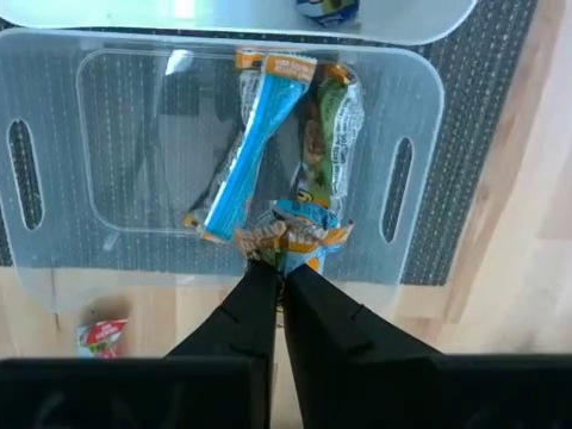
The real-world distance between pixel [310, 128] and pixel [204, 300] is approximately 15.9 cm.
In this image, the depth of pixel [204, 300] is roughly 30.0 cm.
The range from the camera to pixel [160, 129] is 23.9 cm.
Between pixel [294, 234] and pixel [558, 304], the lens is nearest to pixel [294, 234].
